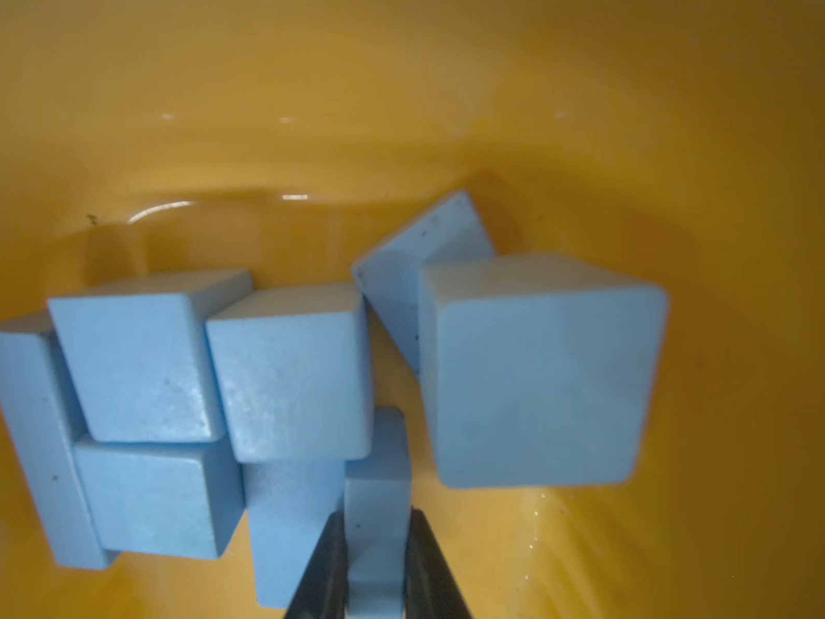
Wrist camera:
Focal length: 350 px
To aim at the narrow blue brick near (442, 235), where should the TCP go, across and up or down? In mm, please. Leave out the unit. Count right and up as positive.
13, 71
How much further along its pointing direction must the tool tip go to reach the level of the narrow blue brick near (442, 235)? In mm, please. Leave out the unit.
10
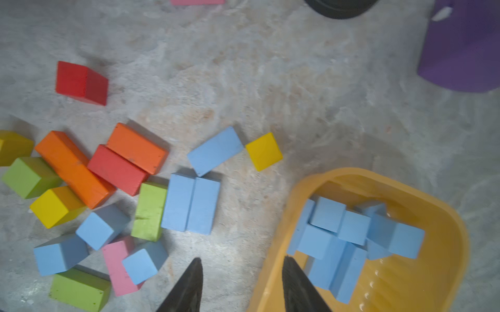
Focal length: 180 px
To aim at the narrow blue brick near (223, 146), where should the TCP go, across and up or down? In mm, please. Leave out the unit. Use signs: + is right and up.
-25, 14
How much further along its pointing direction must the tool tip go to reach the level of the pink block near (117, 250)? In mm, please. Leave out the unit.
77
